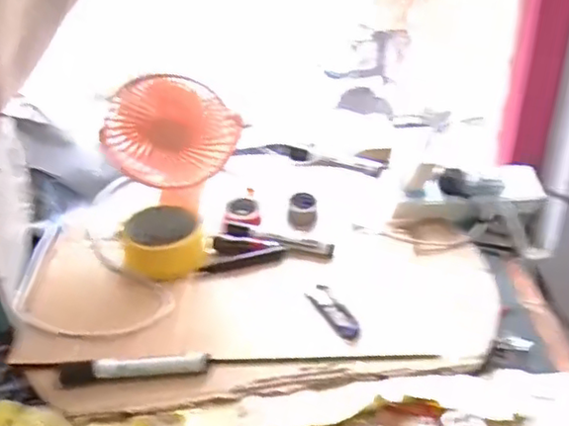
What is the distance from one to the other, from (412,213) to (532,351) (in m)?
0.206

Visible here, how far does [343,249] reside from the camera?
0.723 m

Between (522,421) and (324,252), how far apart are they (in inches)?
10.79

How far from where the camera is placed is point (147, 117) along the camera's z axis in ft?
2.296

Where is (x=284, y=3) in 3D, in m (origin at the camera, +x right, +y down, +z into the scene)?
(0.000, -0.853, 2.648)

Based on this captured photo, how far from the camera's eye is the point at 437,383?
548 mm

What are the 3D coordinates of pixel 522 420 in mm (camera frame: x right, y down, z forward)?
(188, 164, 514)

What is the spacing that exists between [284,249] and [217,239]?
7.5 cm

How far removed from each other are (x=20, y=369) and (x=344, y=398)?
29.1 cm

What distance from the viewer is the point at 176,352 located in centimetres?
57.2

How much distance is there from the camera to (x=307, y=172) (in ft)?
2.714

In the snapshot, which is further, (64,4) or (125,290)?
(64,4)

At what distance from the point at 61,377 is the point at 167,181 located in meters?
0.271

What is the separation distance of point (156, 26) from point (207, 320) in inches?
77.02

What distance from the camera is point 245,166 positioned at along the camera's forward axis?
823 mm

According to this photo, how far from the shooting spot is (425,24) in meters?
2.743

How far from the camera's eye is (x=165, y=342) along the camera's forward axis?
0.583 metres

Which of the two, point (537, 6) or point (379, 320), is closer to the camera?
point (379, 320)

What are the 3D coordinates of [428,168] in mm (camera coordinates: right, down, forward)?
(163, -50, 738)

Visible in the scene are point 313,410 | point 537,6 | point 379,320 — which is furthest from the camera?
point 537,6

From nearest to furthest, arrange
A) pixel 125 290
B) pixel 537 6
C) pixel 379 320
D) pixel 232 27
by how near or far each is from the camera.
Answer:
pixel 379 320 → pixel 125 290 → pixel 537 6 → pixel 232 27

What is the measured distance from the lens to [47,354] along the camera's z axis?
59.1 cm

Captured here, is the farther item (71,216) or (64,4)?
(64,4)
